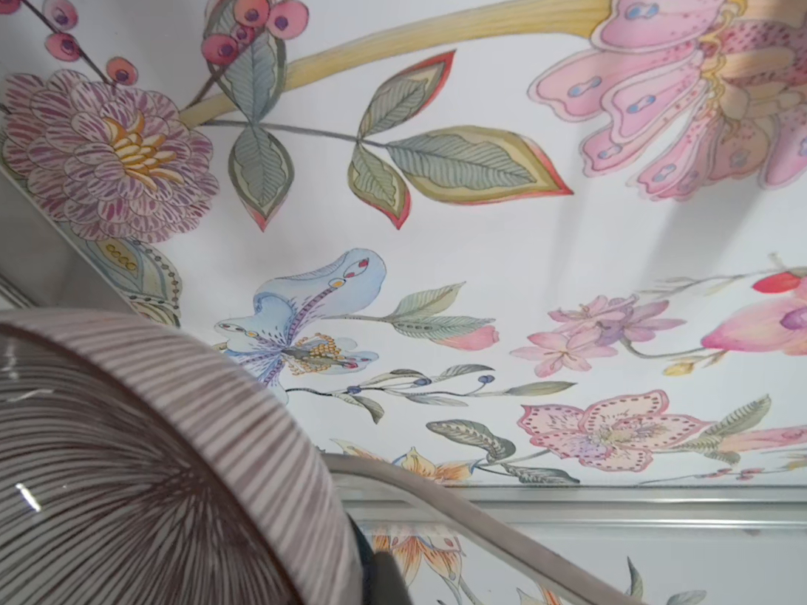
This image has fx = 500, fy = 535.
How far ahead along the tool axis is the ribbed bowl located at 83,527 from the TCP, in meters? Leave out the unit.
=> 0.024
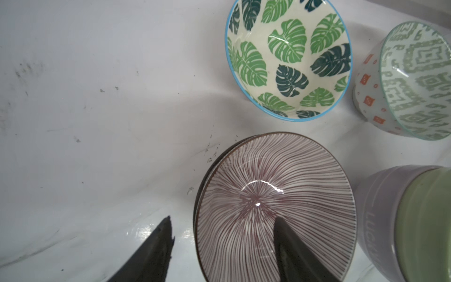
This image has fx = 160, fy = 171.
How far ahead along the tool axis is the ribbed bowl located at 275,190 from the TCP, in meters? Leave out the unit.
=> 0.051
